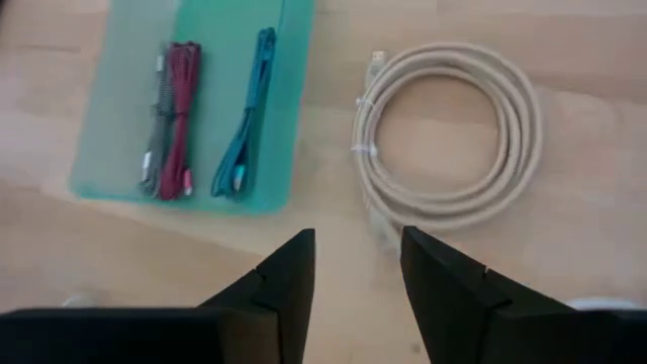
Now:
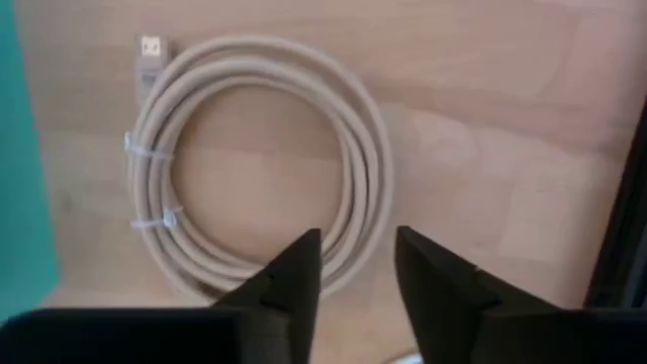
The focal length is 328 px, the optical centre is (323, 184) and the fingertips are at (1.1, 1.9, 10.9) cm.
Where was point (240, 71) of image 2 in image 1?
[436, 61]
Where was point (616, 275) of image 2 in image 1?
out of view
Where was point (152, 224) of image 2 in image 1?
[363, 149]
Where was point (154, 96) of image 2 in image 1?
[378, 77]
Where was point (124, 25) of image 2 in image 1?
[364, 46]
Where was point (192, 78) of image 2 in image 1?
[405, 64]
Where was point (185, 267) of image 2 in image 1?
[377, 183]
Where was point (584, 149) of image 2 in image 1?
out of view
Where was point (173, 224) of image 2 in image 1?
[374, 155]
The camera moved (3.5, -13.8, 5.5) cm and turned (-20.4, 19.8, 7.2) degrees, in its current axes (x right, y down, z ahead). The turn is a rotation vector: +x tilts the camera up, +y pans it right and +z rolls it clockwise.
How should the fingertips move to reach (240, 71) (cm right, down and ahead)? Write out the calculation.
Same point in image 1: (436, 61)
Lens distortion: small
Corrected for the turn = (436, 61) rotated by (20.4, -19.8, -7.2) degrees = (302, -98)
Shift in y = -98 - 71 = -169 px
Pixels from centre = -98 - 184 = -282 px
Depth = (focal length · move down - pixels from centre · move ahead) / shift = (328 · (-13.8) - (-282) · 5.5) / (-169) = (-4526.4 - (-1551)) / (-169) = -2975.4 / (-169) = 17.6 cm
Right of the camera = (x - centre x) · depth / focal length = (240 - 323) · 17.6 / 328 = -4.5 cm
Down from the camera = (y - centre y) · depth / focal length = (71 - 184) · 17.6 / 328 = -6.1 cm
Offset = (right, down, depth) - fingertips = (-4.5, -6.1, 17.6) - (1.1, 1.9, 10.9) = (-5.6, -8.0, 6.7) cm
Between the fingers? no
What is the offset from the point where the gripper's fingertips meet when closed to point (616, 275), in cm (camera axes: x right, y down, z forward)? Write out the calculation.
Same point in image 1: out of view, so can't triangulate
Estimated depth ≈ 19.8 cm
Right of the camera ≈ 17.9 cm
Down from the camera ≈ 5.6 cm
Offset = (right, down, depth) - fingertips = (17.9, 5.6, 19.8) - (1.1, 1.9, 10.9) = (16.8, 3.7, 8.9) cm
Between the fingers? no
